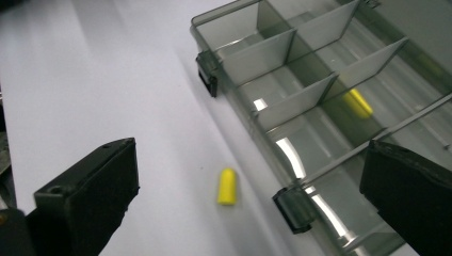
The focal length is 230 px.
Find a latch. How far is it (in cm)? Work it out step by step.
Pixel: (294, 209)
Edges: (284, 188), (309, 228)
Apparent size = √((309 - 284)² + (228 - 188)²) = 47 px
Physical size ≈ 2.5 cm
Distance = focal length × physical size / apparent size = 230 × 2.5 / 47 = 12.2 cm
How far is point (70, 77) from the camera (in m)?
0.217
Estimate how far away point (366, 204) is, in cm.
15.8
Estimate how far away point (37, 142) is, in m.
0.191
